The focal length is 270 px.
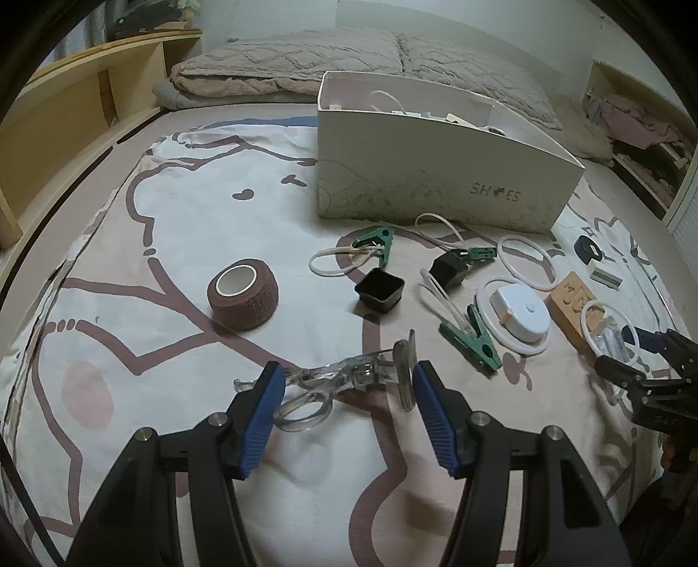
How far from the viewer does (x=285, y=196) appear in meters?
0.273

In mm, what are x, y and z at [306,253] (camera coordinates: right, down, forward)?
(-33, -38, 219)

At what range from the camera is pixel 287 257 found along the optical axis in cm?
21.5

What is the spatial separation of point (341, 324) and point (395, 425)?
7.4 cm

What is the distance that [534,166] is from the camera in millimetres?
196

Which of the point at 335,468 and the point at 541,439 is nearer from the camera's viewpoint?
the point at 541,439

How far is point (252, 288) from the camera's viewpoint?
157 millimetres

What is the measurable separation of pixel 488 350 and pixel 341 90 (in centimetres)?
42.3

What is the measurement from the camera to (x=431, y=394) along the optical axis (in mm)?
92

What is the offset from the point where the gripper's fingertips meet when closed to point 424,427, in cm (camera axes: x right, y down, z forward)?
(4.5, 3.9, 0.5)

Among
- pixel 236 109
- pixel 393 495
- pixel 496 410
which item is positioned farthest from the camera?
pixel 236 109

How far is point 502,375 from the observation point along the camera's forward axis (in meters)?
0.158

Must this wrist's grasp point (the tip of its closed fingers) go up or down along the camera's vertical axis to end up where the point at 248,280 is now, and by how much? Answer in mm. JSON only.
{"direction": "up", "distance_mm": 47}

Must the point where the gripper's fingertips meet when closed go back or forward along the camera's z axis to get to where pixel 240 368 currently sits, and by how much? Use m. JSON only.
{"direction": "forward", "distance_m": 0.019}

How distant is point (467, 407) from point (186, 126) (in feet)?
2.300

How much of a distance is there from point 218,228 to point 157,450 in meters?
0.216

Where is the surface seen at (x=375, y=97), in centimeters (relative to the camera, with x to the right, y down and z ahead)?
(4.8, -33.2, 35.0)

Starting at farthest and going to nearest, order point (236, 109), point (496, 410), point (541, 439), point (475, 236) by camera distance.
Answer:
point (236, 109) → point (475, 236) → point (496, 410) → point (541, 439)

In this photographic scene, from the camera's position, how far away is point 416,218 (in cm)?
26.2

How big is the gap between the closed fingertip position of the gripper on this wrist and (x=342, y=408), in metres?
0.029

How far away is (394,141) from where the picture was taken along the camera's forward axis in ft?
0.625

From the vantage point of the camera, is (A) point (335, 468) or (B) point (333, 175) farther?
(B) point (333, 175)

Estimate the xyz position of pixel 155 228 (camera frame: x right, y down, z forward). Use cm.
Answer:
(-19.3, -7.1, 21.5)

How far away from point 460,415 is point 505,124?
1.538 feet

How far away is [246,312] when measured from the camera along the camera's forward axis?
0.156m

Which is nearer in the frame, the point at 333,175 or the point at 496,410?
the point at 496,410

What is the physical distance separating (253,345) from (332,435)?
73 millimetres
